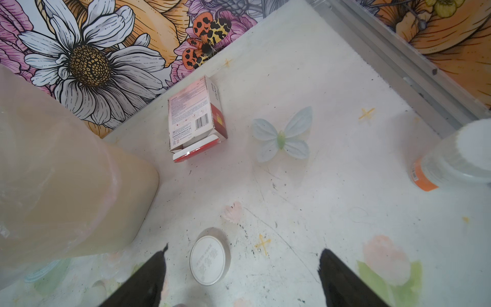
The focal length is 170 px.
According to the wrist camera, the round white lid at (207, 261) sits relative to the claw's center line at 15.9 cm down.
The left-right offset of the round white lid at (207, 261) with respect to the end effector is 5.3 cm to the left.
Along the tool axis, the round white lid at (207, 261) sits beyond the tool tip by 10.8 cm.
